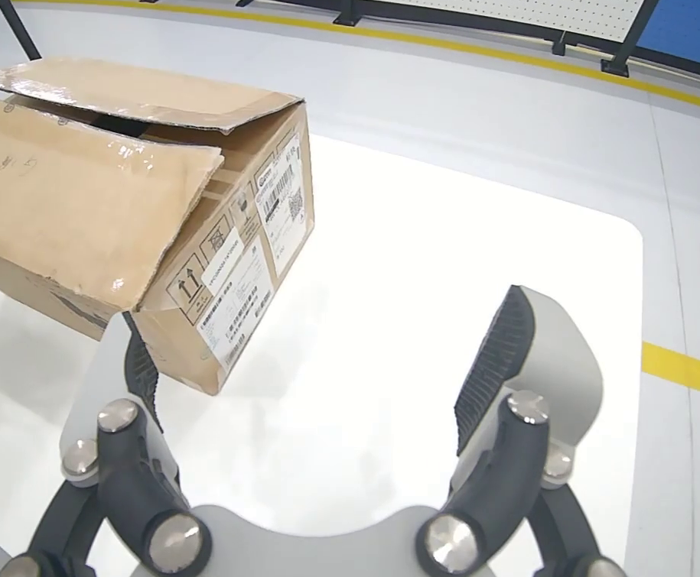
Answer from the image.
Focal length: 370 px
Q: Measure how far the surface at (525, 573) and the surface at (683, 358) are from each other.
A: 1109 millimetres
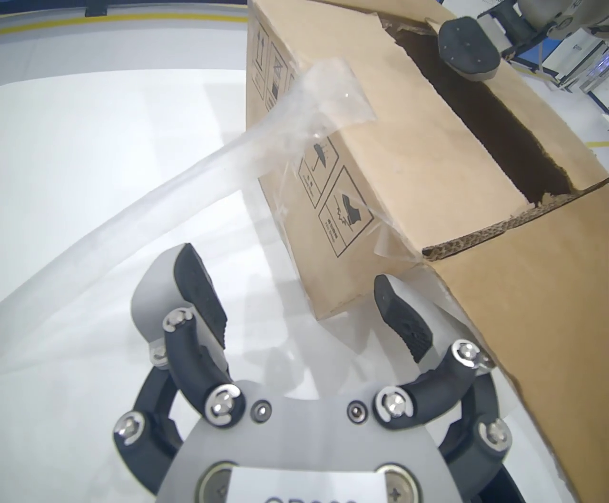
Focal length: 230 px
Q: Measure how far the surface at (416, 136) and the surface at (151, 453) are from each other.
A: 169 millimetres
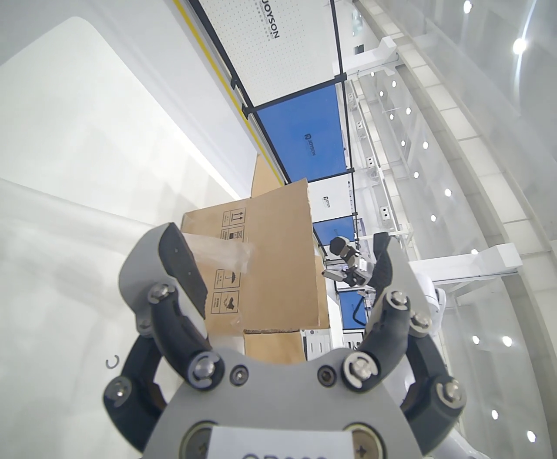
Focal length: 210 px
Q: Measure how far the surface at (395, 36) and the surface at (367, 169) are from each other.
A: 4061 millimetres
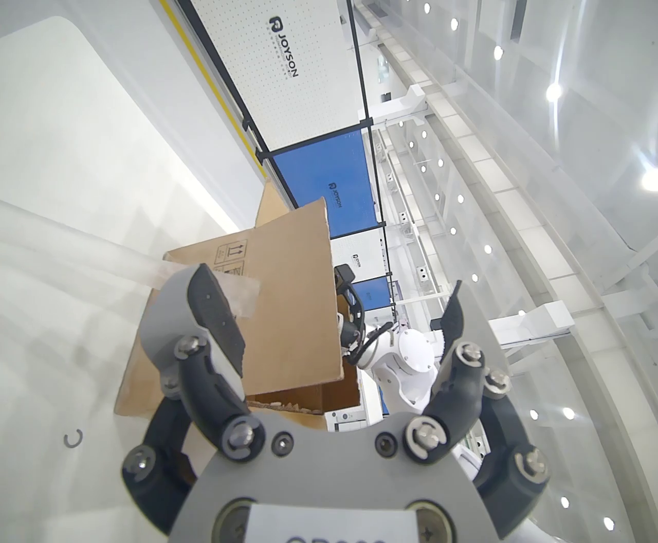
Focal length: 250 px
Q: Measure how far the surface at (419, 48) and the surface at (482, 222) are from each other.
A: 5679 millimetres
